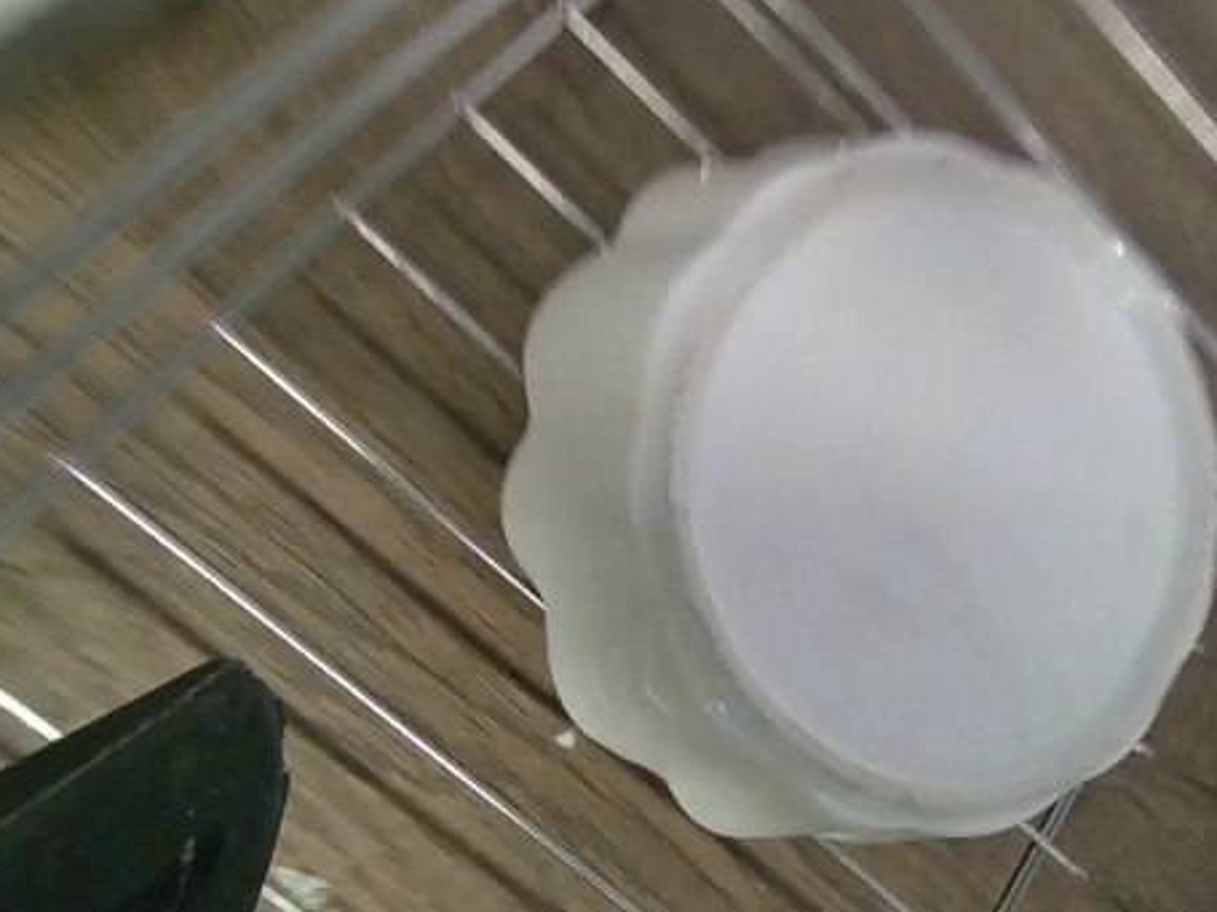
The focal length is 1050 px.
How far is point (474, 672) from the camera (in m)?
0.206
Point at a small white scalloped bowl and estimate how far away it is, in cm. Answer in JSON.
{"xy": [865, 472], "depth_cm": 16.5}
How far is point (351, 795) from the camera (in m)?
0.194
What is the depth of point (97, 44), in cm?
19.0
